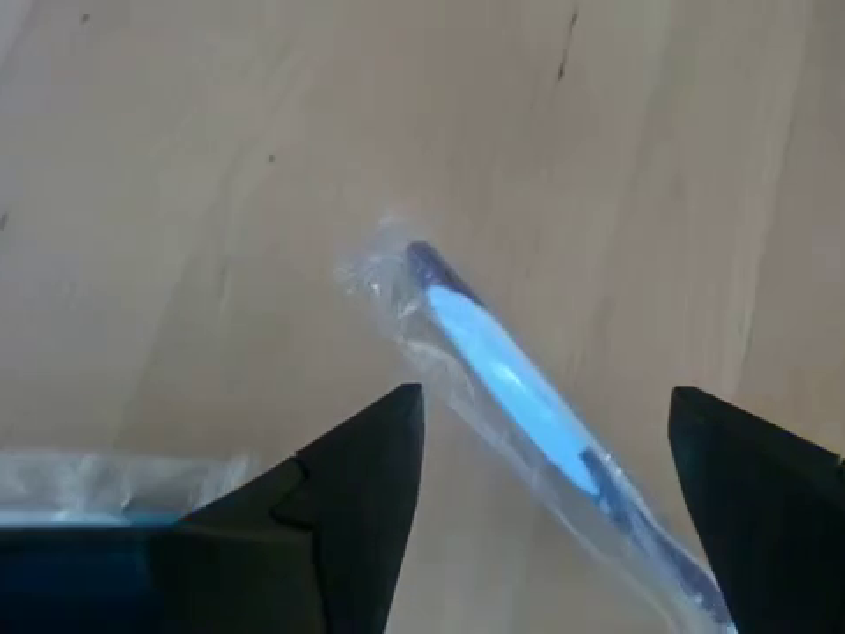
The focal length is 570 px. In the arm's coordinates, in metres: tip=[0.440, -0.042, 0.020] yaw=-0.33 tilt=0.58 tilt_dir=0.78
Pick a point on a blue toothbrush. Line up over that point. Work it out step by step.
Blue toothbrush: pixel (486, 353)
Where the gripper would land: (515, 410)
Error right in the image: about -0.008 m
Error up in the image: about 0.013 m
Image right, in the arm's axes = (cos(yaw), sin(yaw)) = (cos(-0.33), sin(-0.33)) = (0.946, -0.324)
Image up, in the arm's axes = (-sin(yaw), cos(yaw)) = (0.324, 0.946)
Move = error right * image right + error up * image up = -0.008 * (0.946, -0.324) + 0.013 * (0.324, 0.946) = (-0.003, 0.015) m
Goal = tip + move = (0.440, -0.042) + (-0.003, 0.015) = (0.437, -0.027) m
Length of the move = sqrt((-0.003)^2 + 0.015^2) = 0.015 m
Lined up before moving (within 0.02 m)? 0.015 < 0.02, so yes
